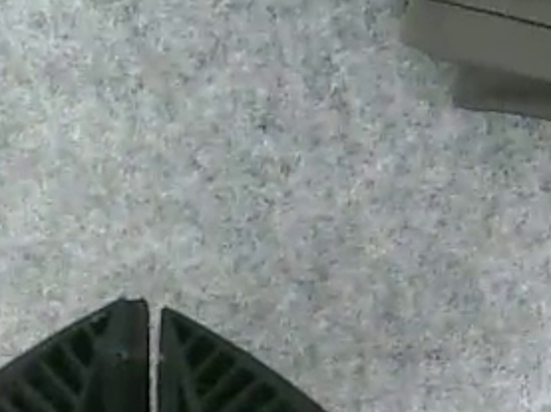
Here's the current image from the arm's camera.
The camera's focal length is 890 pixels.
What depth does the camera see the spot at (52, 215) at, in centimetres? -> 23.4 cm.
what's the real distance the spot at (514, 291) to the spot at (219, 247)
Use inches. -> 3.2 in.
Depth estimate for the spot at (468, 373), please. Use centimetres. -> 25.8 cm.
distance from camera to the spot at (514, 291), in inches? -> 9.8 in.
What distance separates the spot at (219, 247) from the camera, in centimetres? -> 24.0 cm.
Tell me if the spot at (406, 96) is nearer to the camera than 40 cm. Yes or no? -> Yes.
